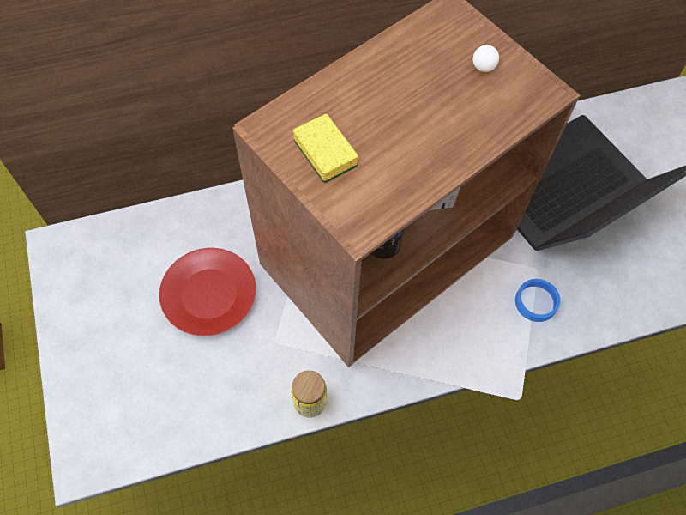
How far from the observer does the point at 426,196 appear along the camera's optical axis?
1.11m

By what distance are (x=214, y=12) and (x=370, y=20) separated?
34.6 centimetres

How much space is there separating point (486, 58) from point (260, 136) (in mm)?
391

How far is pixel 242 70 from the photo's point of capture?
159.2 cm

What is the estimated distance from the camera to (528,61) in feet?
4.04

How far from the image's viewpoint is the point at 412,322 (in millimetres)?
1546

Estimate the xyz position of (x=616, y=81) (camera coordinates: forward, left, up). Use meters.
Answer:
(2.069, -0.781, 0.502)

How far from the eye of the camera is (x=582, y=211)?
5.455 ft

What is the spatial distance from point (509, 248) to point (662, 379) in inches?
45.88

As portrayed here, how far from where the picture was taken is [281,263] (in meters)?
1.43

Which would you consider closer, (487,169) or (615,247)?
(487,169)

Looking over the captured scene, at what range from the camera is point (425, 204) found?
3.611ft

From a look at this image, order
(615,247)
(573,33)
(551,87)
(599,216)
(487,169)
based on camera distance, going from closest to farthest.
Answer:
(551,87)
(487,169)
(599,216)
(615,247)
(573,33)

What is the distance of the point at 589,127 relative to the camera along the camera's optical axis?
1770mm

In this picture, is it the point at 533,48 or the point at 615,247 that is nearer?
the point at 615,247

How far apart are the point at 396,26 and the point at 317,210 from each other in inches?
15.58

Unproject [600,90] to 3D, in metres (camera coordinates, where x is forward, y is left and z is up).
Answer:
(2.086, -0.743, 0.481)

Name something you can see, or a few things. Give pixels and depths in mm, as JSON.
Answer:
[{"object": "sponge", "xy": [325, 148], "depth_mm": 1108}, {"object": "plate", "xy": [207, 291], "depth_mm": 1569}]
